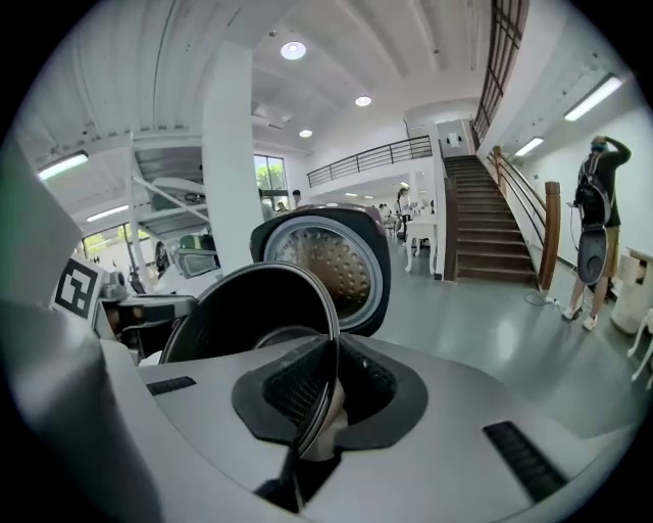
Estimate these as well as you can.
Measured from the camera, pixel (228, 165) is 61.7 cm away.
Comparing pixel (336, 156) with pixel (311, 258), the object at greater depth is pixel (336, 156).
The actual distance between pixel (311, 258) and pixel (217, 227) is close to 67.6 cm.
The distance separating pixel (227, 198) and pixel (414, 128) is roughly 607.2 cm.
